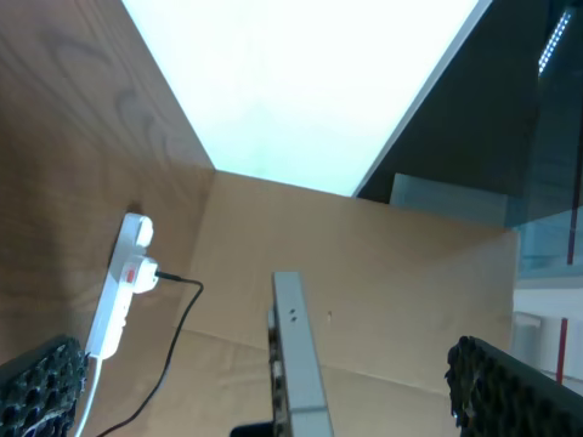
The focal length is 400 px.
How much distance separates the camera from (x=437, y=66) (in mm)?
447

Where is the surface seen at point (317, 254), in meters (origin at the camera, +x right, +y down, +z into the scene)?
(0.061, 0.087, 0.964)

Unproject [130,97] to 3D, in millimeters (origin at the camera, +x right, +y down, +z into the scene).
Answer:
(-210, -157, 502)

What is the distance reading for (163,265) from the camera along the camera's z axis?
77.7 cm

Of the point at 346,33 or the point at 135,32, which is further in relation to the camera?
the point at 135,32

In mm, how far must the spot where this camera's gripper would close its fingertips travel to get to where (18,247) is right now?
357

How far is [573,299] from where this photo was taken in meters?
1.774

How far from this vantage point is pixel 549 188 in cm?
103.5

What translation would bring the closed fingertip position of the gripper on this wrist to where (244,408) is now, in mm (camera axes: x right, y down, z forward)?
(-102, 401, 799)

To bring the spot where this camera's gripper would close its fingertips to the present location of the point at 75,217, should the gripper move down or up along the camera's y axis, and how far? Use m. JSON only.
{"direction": "up", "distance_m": 0.034}

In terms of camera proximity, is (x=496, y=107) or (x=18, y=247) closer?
(x=18, y=247)

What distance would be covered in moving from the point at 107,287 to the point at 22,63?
1.041 feet

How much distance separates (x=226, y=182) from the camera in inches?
39.73

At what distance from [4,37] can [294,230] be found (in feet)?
2.448

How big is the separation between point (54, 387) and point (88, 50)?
404 millimetres

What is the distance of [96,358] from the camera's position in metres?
0.526

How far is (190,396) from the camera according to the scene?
903mm

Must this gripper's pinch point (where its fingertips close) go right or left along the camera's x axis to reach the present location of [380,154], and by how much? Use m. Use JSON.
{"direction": "right", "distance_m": 0.168}

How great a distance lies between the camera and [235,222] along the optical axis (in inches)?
38.70

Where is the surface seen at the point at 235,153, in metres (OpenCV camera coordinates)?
(-0.127, -0.145, 0.877)

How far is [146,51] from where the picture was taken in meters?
0.518

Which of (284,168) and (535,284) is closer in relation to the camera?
(284,168)

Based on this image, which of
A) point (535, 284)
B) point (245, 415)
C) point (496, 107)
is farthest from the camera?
point (535, 284)

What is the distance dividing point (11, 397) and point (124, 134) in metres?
0.491

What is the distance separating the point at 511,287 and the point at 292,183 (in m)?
0.572

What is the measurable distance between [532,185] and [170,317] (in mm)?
954

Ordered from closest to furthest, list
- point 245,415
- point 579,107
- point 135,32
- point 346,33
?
point 346,33 < point 135,32 < point 245,415 < point 579,107
